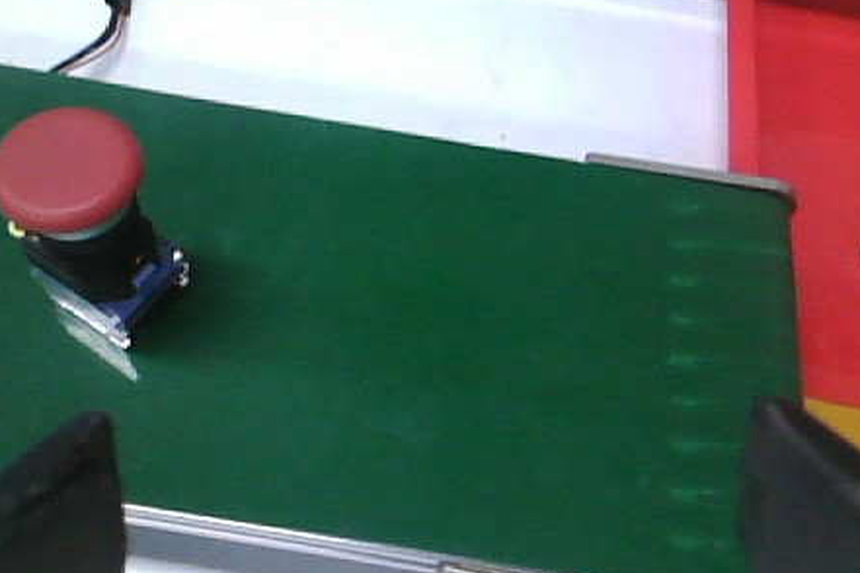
### What side-to-side motion aligns the claw with the red button seen at <67, 166> (cm)? A rough figure will do. Reply in plain English.
Seen from the wrist camera, the red button seen at <67, 166> is offset from the fingertips by 10 cm to the left.

### Could you estimate how far the green conveyor belt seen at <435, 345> is from the fingertips of the gripper (cm)? A rough figure will do. Reply in plain English.
From the end effector fingertips to the green conveyor belt it is 20 cm.

### How far to go forward till I'm level with the red button seen at <67, 166> (cm)? A rough figure will do. Reply in plain English.
Moving straight along its axis, the tool tip reaches the level of the red button seen at <67, 166> after 14 cm.

